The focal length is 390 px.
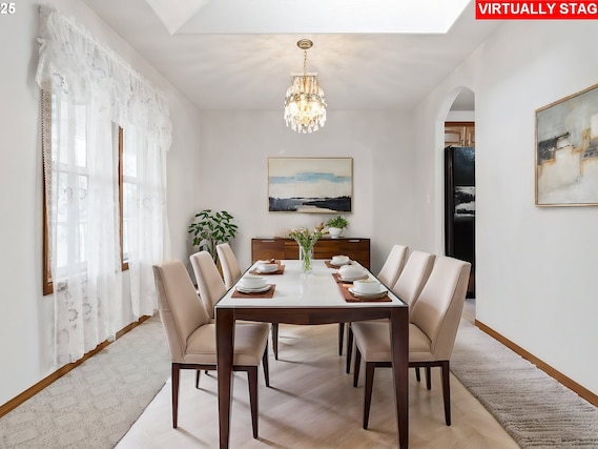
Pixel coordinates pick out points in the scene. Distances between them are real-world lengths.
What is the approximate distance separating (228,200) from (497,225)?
399cm

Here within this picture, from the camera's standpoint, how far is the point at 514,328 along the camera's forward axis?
311 centimetres

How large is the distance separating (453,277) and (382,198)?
4224mm

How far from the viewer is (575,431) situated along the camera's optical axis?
195 cm

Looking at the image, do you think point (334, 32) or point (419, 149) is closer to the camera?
point (334, 32)

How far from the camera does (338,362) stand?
2877mm

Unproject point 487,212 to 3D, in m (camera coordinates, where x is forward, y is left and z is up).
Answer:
(3.58, -1.75, 0.11)

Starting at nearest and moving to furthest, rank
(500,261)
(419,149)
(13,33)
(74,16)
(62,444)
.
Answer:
(62,444) < (13,33) < (74,16) < (500,261) < (419,149)

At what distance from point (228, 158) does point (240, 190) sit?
55cm

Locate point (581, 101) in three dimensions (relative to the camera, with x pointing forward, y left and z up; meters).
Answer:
(2.34, -1.73, 0.75)

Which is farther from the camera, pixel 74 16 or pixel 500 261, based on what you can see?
pixel 500 261

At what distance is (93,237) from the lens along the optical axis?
9.60 ft

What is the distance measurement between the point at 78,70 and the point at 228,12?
1.39 metres

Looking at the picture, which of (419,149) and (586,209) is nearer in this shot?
(586,209)

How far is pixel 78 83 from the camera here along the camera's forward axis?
270cm

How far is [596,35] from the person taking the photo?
2.23 m

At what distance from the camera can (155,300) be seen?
4004 millimetres

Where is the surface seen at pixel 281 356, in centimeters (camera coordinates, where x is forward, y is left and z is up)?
(299, 14, -103)

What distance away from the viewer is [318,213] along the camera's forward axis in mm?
6129

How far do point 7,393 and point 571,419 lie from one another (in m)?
3.13

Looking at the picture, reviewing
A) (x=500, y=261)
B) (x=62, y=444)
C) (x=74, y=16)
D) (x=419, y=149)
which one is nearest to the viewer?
(x=62, y=444)

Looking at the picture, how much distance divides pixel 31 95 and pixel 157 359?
6.62 feet

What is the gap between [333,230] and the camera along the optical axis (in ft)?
19.0
